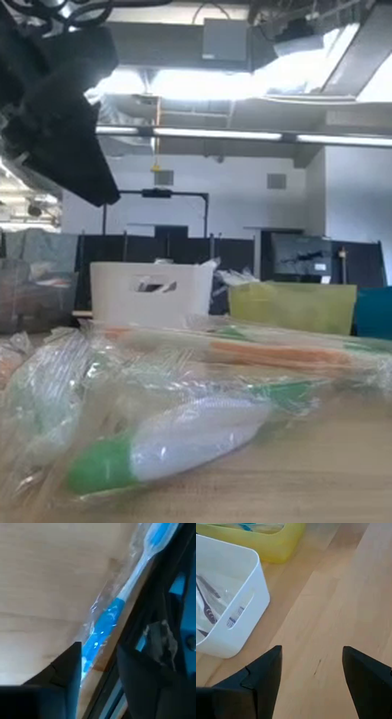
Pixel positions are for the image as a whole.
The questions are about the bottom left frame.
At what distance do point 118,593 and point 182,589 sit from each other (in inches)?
1.52

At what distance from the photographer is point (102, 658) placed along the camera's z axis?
149mm

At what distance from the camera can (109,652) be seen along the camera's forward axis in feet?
0.485

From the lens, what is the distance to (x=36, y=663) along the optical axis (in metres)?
0.128

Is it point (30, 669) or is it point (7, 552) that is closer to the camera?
point (7, 552)

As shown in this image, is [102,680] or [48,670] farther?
[102,680]

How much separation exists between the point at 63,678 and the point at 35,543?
2.74 inches

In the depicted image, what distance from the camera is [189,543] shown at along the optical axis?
104 millimetres

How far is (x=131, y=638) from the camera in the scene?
0.433ft

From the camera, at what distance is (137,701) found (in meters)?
0.079

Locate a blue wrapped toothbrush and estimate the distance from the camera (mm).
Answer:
[101, 626], 129 mm

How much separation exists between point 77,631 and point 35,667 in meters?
0.042

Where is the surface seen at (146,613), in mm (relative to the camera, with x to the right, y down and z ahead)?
(33, -5, 125)

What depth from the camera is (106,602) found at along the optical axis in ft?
0.401

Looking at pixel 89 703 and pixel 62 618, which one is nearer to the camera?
pixel 62 618

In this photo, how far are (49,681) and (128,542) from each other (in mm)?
91

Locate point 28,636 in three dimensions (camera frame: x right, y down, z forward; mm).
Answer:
(-46, 10, 114)

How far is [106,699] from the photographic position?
0.159m
